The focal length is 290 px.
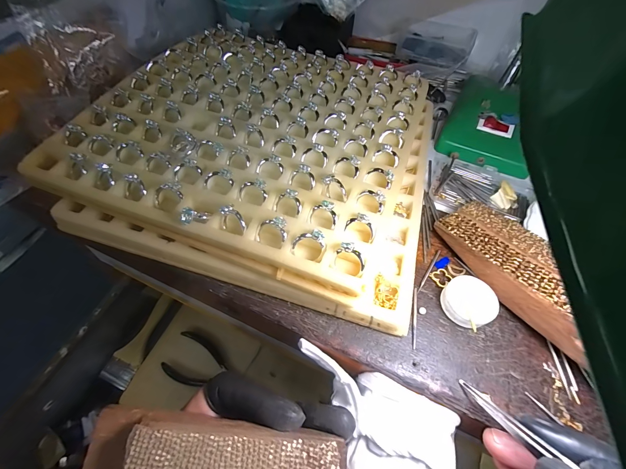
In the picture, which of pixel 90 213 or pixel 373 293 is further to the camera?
pixel 90 213

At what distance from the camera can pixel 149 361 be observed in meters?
0.387

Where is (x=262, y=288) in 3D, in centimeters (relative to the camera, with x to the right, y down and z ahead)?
(-3.3, 3.5, 18.8)

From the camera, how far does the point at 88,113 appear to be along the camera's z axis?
0.237m

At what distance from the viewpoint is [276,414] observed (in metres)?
0.150

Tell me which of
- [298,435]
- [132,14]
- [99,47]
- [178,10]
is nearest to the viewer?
[298,435]

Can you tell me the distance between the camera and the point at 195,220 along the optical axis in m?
0.181

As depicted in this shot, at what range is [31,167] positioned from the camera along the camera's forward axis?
212mm

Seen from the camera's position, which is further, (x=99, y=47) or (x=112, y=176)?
(x=99, y=47)

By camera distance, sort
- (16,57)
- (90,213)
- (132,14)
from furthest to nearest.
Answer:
(132,14) > (16,57) > (90,213)

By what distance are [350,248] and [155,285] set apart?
0.333 meters

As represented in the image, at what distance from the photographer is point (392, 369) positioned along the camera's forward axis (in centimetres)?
17.5

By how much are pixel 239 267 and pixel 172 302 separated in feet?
1.014

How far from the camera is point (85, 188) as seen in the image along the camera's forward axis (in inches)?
8.06

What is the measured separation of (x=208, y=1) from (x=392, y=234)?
0.379 meters

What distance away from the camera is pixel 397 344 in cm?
18.2

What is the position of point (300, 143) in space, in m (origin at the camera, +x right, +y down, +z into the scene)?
(-0.010, -0.072, 0.227)

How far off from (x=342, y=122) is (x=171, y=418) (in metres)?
0.238

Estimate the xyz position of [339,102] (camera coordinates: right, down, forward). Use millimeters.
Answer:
(24, -123, 268)

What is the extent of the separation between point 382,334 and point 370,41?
1.309 feet

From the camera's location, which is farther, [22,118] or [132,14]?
[132,14]

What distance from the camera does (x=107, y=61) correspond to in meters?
0.277

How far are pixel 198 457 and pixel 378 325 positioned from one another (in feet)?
0.381
